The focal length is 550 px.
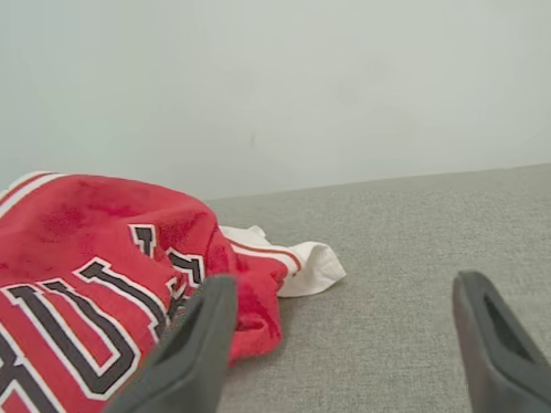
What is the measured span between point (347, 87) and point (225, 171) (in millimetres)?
178

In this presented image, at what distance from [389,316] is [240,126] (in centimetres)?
41.4

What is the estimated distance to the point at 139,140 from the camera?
0.674 meters

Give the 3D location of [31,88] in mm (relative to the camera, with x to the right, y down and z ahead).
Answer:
(-273, -133, 667)

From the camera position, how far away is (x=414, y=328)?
0.263m

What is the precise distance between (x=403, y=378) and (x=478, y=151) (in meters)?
0.443

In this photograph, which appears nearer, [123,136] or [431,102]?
[431,102]

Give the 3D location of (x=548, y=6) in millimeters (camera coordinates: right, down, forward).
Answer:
(284, -212, 541)

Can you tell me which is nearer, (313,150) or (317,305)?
(317,305)

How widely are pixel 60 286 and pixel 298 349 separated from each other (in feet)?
0.361

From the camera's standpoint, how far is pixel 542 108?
1.911 feet

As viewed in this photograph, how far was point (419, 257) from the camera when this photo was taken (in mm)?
318

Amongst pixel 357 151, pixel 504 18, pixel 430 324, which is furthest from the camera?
pixel 357 151

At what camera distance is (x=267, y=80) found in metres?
0.621

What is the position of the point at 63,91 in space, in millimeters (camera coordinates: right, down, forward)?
(-237, -130, 662)

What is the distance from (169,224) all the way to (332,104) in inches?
14.79

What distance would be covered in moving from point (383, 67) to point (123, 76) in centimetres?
29.1

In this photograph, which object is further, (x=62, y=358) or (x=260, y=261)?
(x=260, y=261)

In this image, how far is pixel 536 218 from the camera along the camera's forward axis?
342mm

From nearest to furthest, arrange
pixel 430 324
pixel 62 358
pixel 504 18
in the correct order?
pixel 62 358
pixel 430 324
pixel 504 18

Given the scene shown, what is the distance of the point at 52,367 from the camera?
212mm

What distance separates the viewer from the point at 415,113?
1.996 feet

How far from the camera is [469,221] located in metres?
0.351
